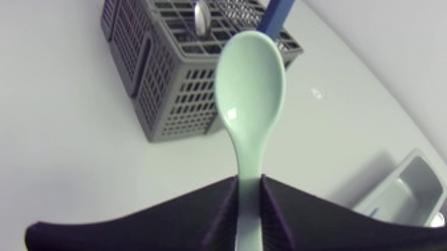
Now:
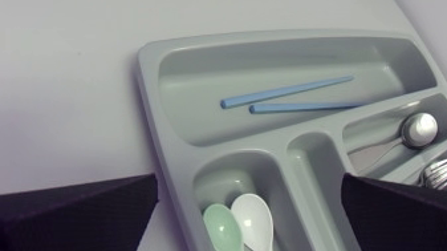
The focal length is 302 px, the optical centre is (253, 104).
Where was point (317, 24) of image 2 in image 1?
[346, 169]
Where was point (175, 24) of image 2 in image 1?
hidden
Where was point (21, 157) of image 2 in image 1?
out of view
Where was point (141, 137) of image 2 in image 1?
out of view
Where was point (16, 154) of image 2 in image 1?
out of view
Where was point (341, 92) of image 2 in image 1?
hidden
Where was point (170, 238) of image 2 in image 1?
out of view
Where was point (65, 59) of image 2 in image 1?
out of view
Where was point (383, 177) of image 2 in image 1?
out of view
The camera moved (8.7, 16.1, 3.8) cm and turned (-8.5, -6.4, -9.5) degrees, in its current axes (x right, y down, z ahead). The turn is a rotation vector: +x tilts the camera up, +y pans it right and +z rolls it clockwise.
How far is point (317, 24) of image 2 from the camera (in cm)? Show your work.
In image 1: (346, 169)
Lens distortion: too large to triangulate
Estimated depth ≈ 37.2 cm
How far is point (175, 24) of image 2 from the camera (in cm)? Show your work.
In image 1: hidden, so can't triangulate
Estimated depth ≈ 26.2 cm
